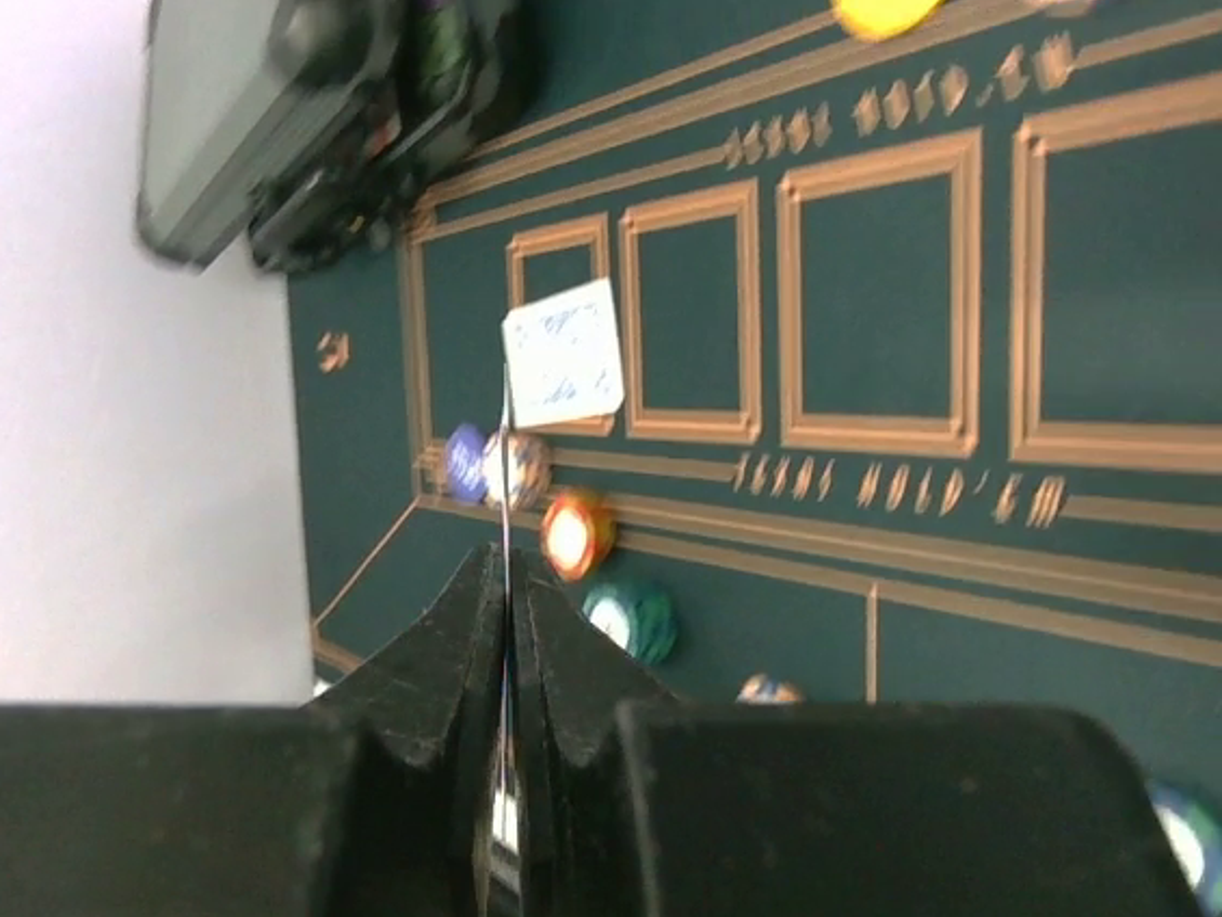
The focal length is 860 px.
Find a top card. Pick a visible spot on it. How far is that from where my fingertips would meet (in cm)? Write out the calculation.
Where the fingertips would meet: pixel (508, 563), depth ≈ 14.9 cm
Top card: pixel (561, 340), depth ≈ 46.3 cm
Forward = object depth - fingertip depth = 46.3 - 14.9 = 31.4 cm
Right of the fingertips ≈ 2.2 cm
Down from the fingertips ≈ -8.1 cm
Straight-line distance = √(forward² + right² + down²) = √(31.4² + 2.2² + (-8.1)²) = 32.5 cm
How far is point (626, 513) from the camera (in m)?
0.438
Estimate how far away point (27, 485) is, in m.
0.677
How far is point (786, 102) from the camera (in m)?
0.339
